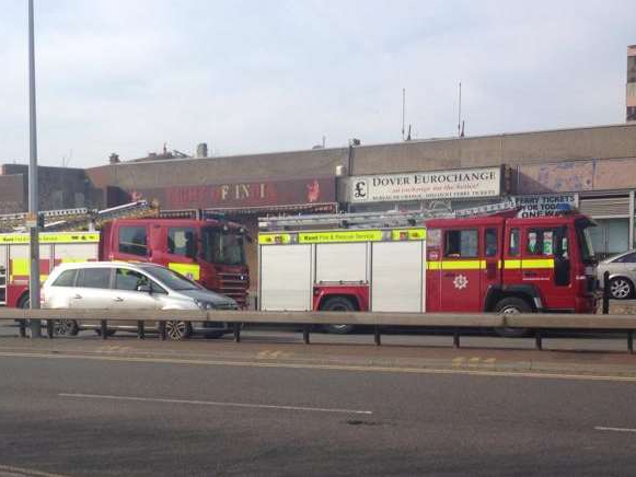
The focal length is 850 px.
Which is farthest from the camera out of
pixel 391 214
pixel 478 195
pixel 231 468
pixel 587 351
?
pixel 478 195

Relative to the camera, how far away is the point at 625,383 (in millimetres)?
11230

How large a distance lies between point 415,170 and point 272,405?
1055 inches

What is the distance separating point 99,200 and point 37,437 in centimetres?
3735

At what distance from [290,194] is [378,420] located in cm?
2966

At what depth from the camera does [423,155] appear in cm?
3580

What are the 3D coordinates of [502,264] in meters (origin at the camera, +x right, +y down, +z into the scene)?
(4.03, 0.56, 18.70)

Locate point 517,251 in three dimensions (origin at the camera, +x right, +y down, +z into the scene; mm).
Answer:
(4322, 273, 18612)

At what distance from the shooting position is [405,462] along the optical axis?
23.9 ft

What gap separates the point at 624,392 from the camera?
34.7 feet

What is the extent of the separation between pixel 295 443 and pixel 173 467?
4.32 feet

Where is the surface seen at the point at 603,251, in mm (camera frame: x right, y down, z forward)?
(11110, 489, 33424)

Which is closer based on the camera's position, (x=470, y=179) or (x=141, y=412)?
(x=141, y=412)

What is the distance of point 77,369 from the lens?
13566mm

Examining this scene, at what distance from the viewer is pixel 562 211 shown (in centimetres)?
1877

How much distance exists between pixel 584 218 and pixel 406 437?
11.6 meters

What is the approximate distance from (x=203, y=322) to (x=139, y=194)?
26.9 metres

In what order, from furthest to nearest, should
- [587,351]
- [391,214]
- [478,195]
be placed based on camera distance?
1. [478,195]
2. [391,214]
3. [587,351]

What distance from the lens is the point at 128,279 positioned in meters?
17.8

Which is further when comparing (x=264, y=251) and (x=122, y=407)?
(x=264, y=251)

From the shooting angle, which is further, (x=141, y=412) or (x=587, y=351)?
(x=587, y=351)

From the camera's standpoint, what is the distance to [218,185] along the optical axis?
1583 inches

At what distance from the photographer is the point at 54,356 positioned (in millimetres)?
15494
